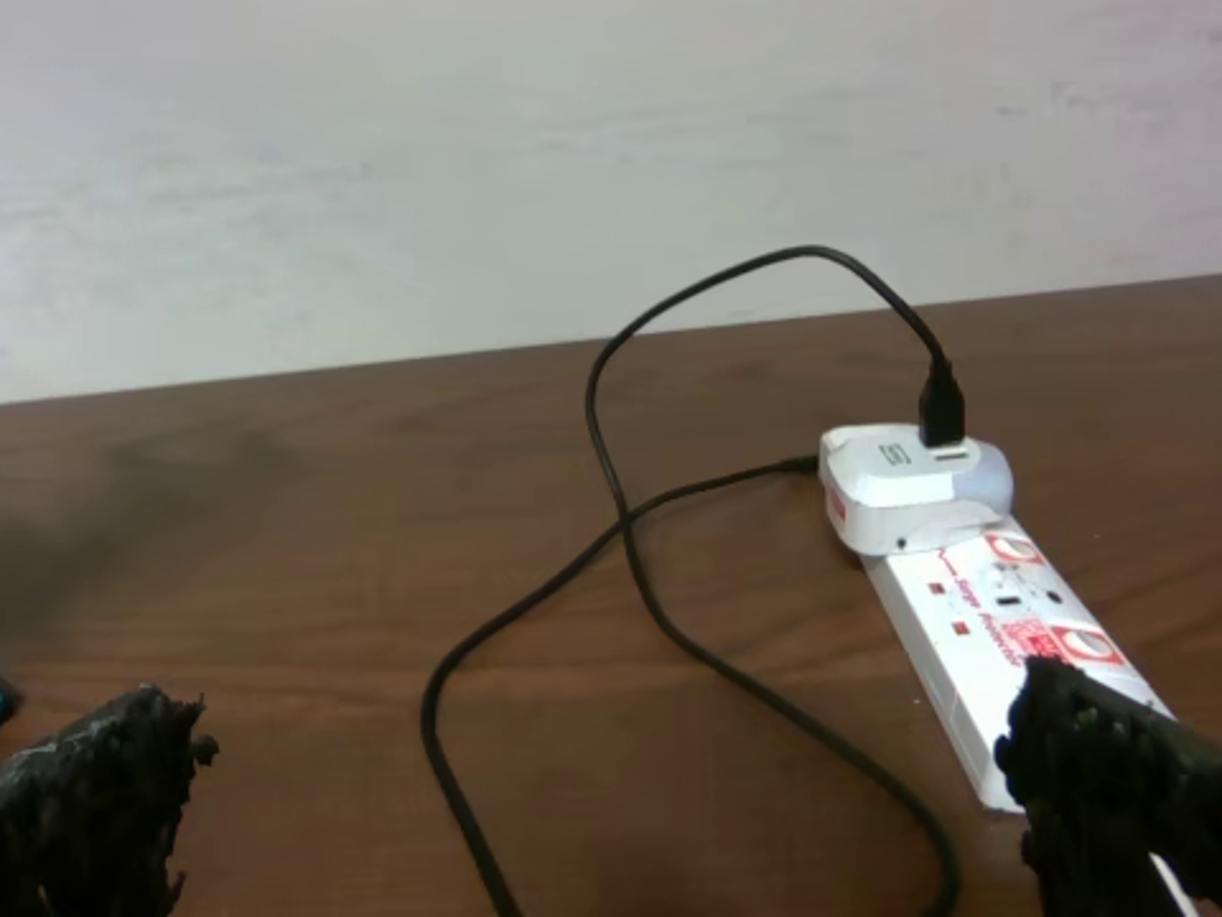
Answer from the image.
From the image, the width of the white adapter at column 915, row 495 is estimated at 7.1 centimetres.
